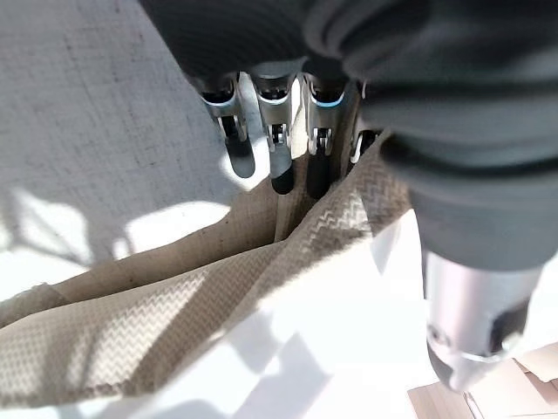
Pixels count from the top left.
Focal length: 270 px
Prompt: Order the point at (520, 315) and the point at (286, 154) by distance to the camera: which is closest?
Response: The point at (520, 315).

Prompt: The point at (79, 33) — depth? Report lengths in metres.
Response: 0.128 meters.

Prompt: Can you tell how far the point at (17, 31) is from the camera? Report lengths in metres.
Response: 0.120 meters.

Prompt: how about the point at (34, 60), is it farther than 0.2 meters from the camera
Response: Nope.

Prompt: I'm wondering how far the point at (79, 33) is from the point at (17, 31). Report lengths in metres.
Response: 0.025 meters.

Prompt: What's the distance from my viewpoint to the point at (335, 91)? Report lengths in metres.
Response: 0.110 meters.

